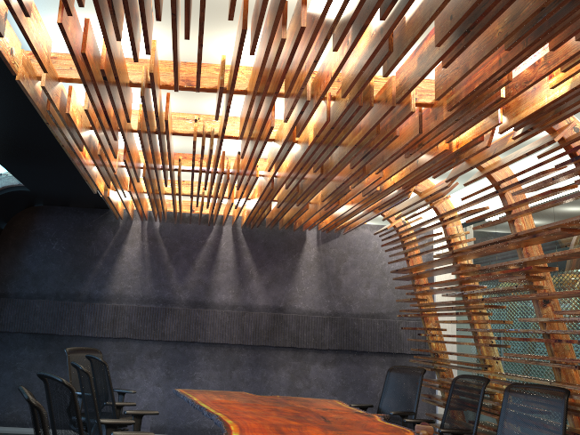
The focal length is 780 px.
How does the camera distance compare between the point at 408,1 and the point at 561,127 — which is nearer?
the point at 408,1

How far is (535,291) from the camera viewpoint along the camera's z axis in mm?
6800

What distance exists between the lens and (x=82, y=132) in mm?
6062

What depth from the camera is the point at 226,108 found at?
511 centimetres

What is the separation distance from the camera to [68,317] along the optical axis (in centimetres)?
1103

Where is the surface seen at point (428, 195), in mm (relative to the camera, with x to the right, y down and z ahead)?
(1363, -231, 7888)

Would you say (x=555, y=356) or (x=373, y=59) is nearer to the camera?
(x=373, y=59)

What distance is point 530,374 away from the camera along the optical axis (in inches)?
363

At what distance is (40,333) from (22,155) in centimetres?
418

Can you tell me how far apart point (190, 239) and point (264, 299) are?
53.3 inches

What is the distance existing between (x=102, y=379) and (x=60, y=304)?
4510 millimetres

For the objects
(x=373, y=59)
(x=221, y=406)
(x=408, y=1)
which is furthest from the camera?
(x=221, y=406)

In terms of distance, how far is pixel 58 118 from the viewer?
5.72 m

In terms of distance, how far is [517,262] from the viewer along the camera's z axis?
6.54m

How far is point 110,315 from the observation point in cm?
1111

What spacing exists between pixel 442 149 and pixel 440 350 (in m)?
3.95

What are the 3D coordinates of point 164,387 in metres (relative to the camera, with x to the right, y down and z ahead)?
(-1.74, 2.31, 11.11)

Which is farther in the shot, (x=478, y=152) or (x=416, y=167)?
(x=416, y=167)

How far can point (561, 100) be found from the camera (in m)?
4.74

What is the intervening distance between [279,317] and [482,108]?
6.94 m

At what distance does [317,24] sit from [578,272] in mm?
5476

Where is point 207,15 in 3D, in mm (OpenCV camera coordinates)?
(-557, -1367, 5164)

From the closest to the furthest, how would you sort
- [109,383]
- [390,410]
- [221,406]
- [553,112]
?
[553,112]
[109,383]
[221,406]
[390,410]
